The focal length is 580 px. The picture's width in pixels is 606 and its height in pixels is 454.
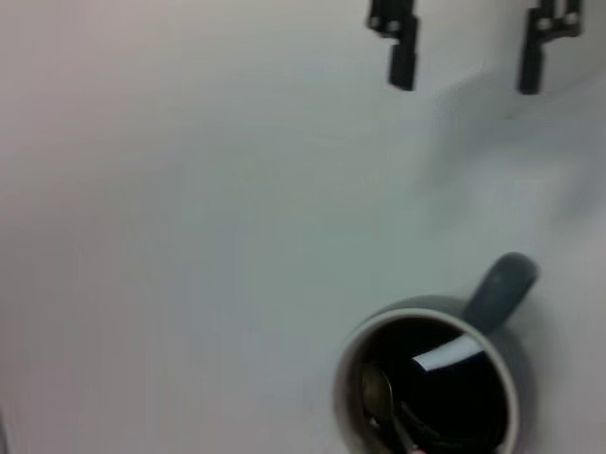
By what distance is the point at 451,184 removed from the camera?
338mm

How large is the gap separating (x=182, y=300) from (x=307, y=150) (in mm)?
133

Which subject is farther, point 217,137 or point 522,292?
point 217,137

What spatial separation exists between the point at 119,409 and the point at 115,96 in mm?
231

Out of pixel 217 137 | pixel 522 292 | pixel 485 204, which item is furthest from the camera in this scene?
pixel 217 137

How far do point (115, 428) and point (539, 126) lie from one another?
33.5 cm

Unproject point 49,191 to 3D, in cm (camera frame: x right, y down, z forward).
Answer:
(-19.3, -3.0, 45.5)

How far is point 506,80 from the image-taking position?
0.334 m

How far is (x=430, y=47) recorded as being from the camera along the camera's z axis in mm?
353

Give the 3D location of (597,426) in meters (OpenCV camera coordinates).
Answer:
(0.152, 0.100, 0.294)

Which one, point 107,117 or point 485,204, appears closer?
point 485,204

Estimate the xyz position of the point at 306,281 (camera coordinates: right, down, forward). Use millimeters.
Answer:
(6, 33, 365)

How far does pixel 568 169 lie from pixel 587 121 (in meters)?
0.028

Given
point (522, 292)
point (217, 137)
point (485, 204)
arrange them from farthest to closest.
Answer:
point (217, 137), point (485, 204), point (522, 292)

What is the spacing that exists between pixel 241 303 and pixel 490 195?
0.555ft

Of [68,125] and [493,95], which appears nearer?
[493,95]

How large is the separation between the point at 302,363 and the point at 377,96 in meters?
0.173

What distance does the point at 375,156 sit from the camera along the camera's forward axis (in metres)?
0.358

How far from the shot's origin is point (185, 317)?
39.4 cm

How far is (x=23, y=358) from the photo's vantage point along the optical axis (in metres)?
0.443

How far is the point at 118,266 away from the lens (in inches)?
16.57

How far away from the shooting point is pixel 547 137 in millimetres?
322

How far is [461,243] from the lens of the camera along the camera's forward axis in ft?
1.088
